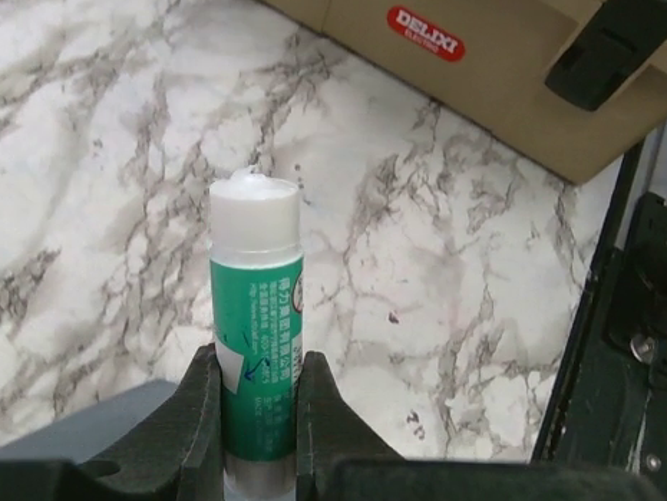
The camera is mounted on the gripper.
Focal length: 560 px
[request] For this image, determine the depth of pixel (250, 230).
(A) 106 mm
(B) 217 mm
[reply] A
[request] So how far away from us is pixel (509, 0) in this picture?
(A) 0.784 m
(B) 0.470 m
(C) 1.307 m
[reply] B
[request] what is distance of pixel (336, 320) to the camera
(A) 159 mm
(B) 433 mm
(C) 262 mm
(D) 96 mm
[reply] B
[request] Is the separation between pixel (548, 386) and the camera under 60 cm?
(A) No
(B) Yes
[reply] B
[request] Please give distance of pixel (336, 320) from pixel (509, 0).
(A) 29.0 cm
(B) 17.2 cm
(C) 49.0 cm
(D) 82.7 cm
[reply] A
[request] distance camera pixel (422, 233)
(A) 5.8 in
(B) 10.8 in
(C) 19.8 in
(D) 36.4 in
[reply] C
